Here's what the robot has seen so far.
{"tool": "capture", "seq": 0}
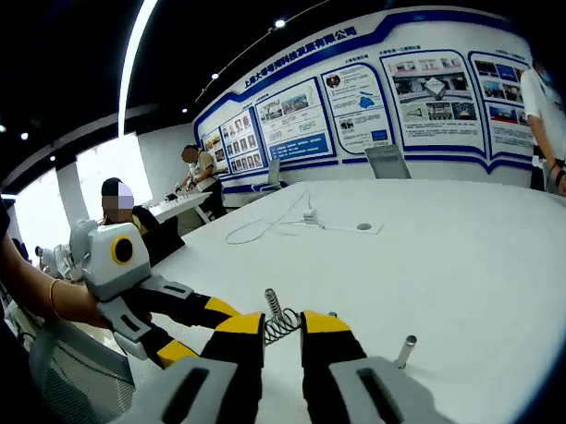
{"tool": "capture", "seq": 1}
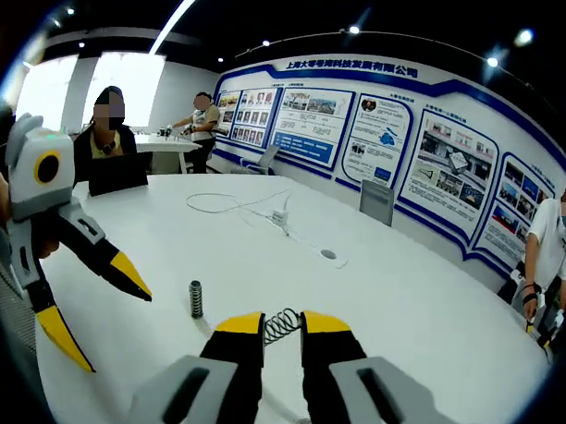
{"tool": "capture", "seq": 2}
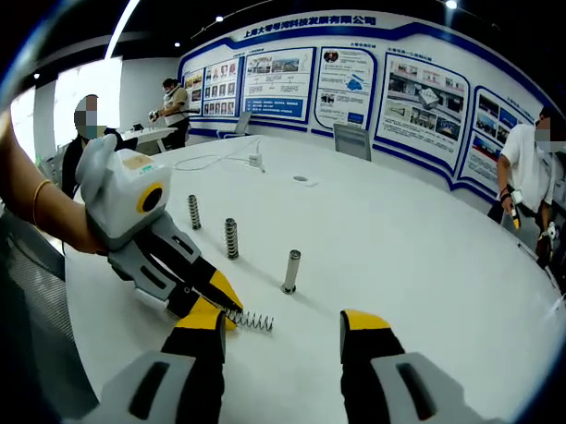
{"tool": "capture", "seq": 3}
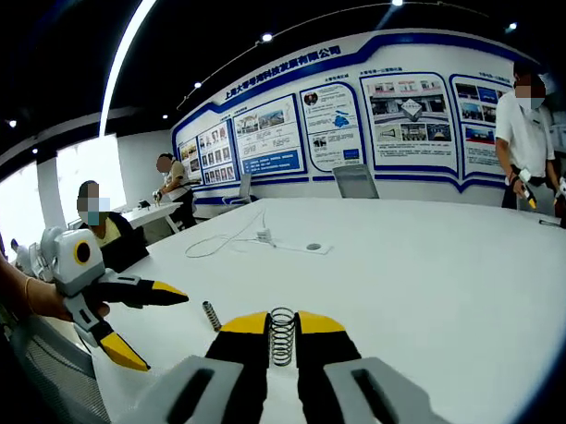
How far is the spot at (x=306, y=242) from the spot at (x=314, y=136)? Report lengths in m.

Approx. 1.97 m.

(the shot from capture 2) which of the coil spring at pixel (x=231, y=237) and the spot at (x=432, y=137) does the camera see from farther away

The spot at (x=432, y=137).

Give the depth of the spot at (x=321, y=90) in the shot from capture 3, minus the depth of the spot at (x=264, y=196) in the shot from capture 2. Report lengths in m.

1.52 m.

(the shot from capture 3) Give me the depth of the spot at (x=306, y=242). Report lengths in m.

Approx. 0.57 m.

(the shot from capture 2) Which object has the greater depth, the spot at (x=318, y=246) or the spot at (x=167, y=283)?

The spot at (x=318, y=246).

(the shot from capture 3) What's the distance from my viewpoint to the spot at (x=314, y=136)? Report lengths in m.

Approx. 2.23 m.

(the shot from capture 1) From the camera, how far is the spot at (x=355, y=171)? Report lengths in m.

Approx. 2.12 m.

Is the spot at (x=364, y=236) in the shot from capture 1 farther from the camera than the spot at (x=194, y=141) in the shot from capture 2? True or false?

False.

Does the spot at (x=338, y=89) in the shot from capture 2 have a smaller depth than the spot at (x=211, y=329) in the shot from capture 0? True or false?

False.

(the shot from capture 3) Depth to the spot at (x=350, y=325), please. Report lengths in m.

Approx. 0.24 m.

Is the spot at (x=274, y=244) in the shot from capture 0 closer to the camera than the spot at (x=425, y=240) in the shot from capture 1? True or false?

True.

